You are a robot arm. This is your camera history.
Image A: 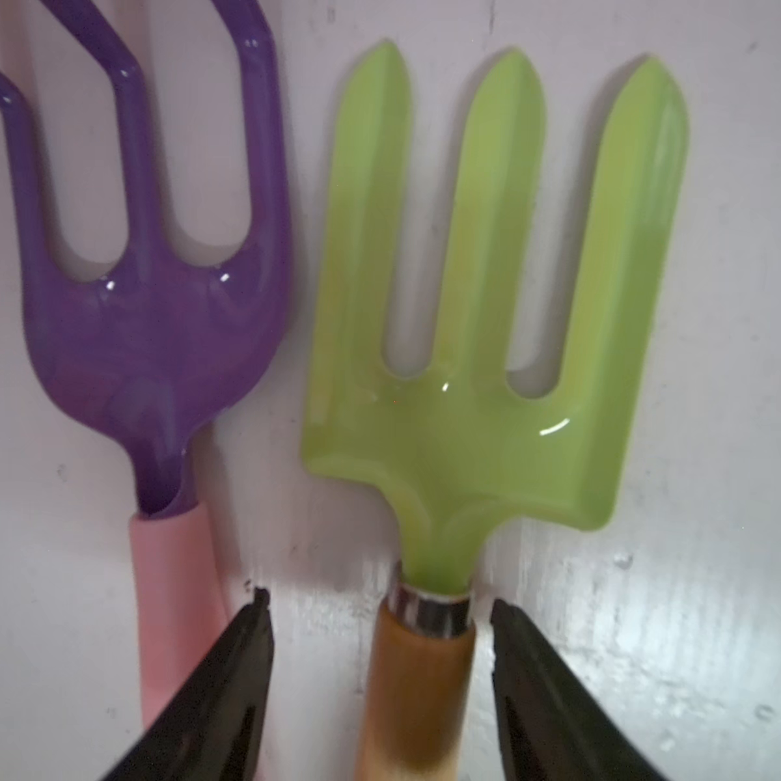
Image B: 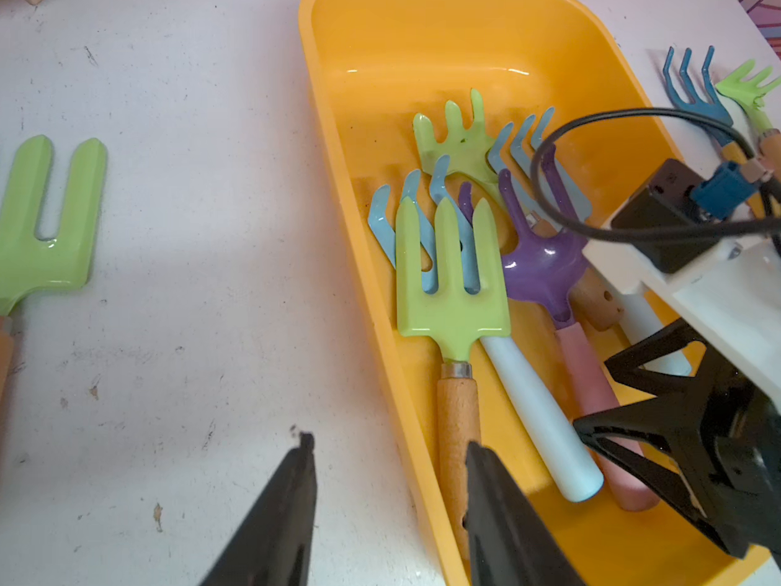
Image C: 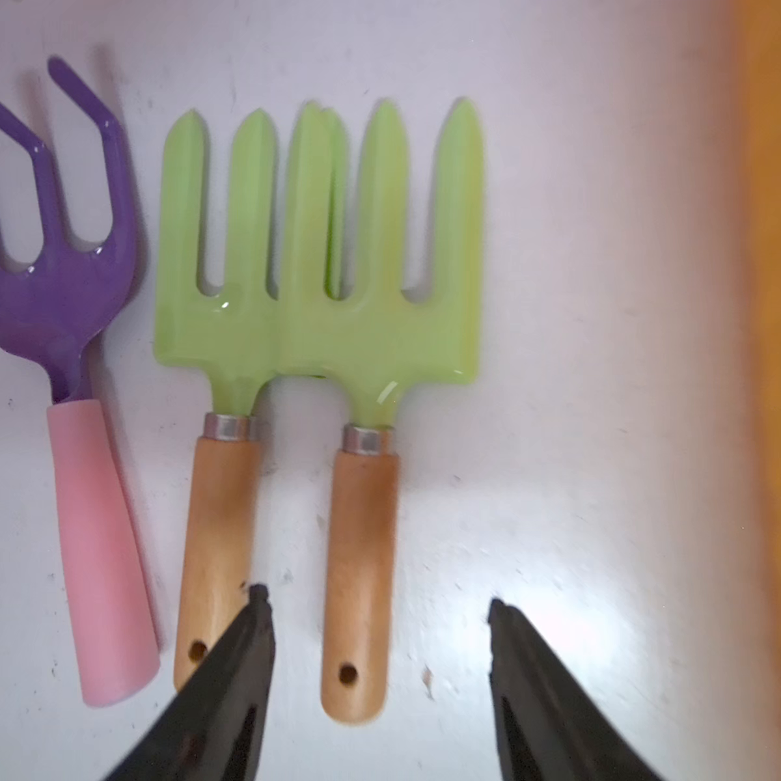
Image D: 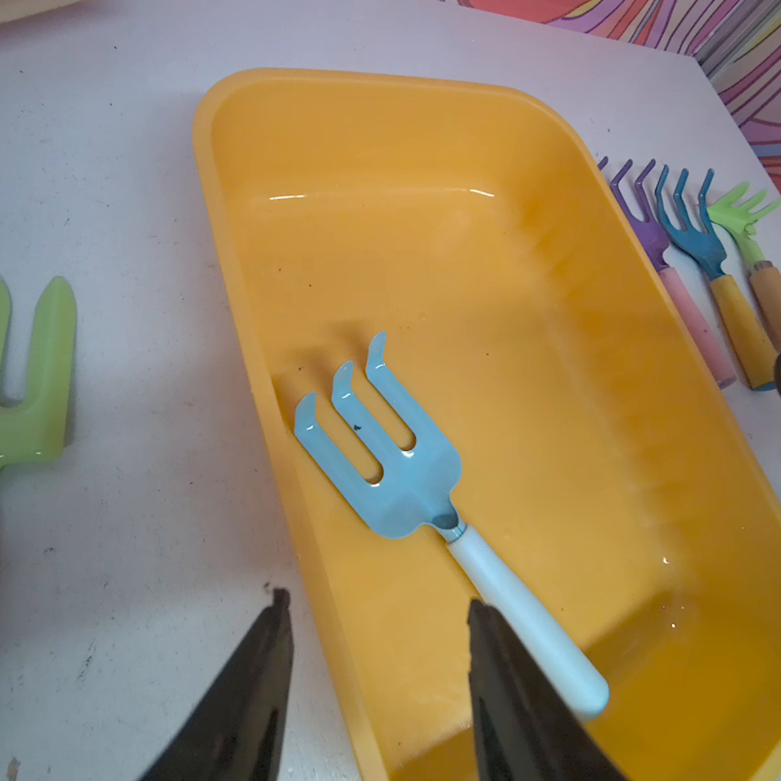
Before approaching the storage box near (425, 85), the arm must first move 3 cm to the right and 12 cm up.
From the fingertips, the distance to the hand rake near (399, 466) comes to 14 cm.
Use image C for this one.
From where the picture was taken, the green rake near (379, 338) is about 15 cm away.
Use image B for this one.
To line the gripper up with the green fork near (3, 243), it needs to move 19 cm to the left.
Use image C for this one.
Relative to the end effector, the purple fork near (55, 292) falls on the left.
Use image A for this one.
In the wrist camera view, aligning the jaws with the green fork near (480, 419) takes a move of 2 cm to the right and 4 cm up.
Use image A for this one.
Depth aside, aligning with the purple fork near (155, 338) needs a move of 5 cm to the left and 5 cm up.
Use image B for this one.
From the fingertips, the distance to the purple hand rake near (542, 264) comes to 21 cm.
